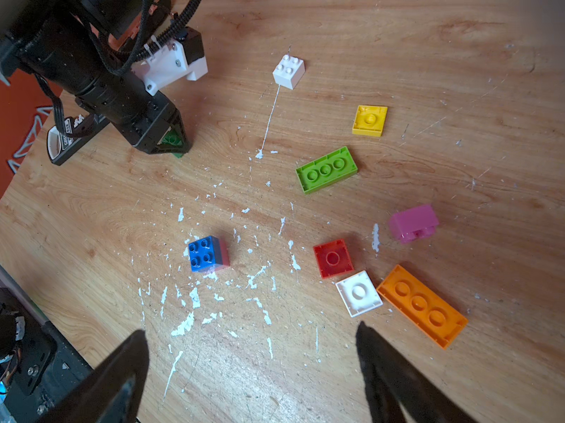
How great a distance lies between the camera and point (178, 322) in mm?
291

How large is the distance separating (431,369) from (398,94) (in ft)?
0.896

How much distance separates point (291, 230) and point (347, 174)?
0.087m

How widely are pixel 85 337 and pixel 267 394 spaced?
0.909 feet

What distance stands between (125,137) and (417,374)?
0.343m

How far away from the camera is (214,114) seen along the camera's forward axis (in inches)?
14.48

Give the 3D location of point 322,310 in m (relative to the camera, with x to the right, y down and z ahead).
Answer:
(0.040, 0.097, 0.260)

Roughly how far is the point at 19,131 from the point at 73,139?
226mm

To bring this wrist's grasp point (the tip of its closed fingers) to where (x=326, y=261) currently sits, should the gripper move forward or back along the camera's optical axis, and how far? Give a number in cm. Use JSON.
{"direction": "forward", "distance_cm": 15.7}

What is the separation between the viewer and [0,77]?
16.96 inches

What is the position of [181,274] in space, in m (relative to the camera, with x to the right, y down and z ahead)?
(-0.138, 0.079, 0.308)

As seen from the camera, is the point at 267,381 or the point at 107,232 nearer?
the point at 267,381

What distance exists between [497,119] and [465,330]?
200 millimetres

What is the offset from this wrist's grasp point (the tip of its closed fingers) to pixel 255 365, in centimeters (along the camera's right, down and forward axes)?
(-2.0, 10.7, 16.4)

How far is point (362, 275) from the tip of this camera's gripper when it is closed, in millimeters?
179

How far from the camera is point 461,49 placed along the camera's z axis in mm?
302

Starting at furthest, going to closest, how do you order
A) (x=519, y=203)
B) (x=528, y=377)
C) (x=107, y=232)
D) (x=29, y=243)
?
(x=29, y=243) → (x=107, y=232) → (x=519, y=203) → (x=528, y=377)

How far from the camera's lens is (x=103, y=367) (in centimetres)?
6.8

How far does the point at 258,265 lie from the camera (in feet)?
0.945

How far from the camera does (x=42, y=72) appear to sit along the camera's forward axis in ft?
0.612

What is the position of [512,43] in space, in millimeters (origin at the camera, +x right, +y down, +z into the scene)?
(249, -172, 290)

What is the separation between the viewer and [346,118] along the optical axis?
1.028ft

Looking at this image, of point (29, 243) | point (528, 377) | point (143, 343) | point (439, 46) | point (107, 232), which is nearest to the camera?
point (143, 343)

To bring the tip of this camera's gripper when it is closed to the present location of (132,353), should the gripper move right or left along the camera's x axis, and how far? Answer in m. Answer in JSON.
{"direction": "left", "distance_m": 0.041}

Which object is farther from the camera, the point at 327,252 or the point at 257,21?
the point at 257,21

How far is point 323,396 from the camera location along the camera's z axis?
24.0 cm

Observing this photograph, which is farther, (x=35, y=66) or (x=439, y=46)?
(x=439, y=46)
